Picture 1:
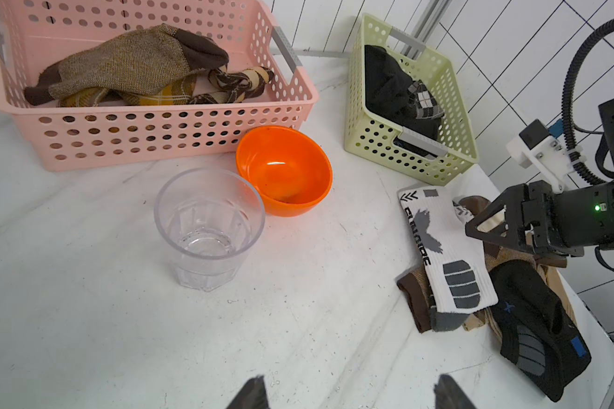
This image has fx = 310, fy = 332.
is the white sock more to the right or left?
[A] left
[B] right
B

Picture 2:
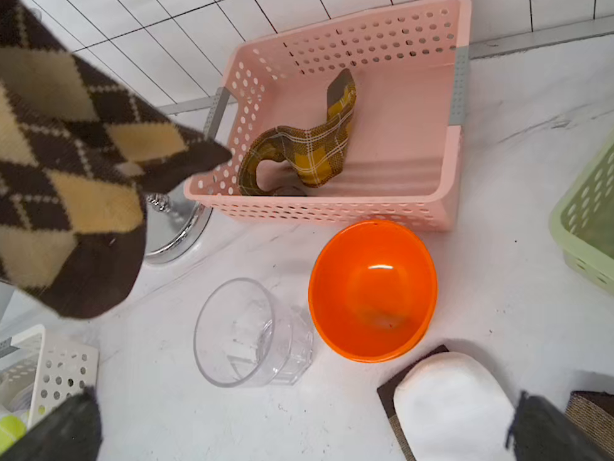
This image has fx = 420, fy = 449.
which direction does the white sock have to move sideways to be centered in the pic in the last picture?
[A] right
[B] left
B

